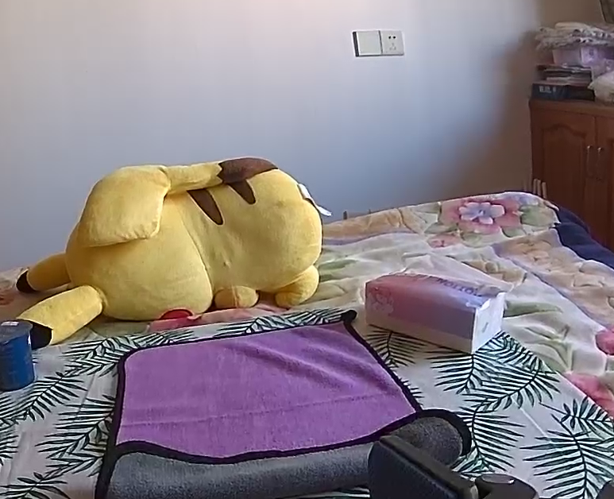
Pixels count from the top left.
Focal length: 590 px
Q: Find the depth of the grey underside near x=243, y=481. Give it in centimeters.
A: Roughly 42 cm.
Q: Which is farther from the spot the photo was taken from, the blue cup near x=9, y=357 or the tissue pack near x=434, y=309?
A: The tissue pack.
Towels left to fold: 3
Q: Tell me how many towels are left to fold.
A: There are 3 towels left to fold.
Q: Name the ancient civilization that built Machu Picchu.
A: The Inca
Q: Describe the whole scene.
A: A large yellow plush toy lies on a bed covered with patterned bedding, next to a pack of tissues. A two-tone towel is spread out in front, with a blue cylindrical object at the left edge. Behind the bed are a plain wall with a switch and socket and a wooden cabinet with things piled on top.
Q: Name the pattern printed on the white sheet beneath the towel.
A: Green palm-like leaves
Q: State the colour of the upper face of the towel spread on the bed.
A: The upper face of the towel is purple.
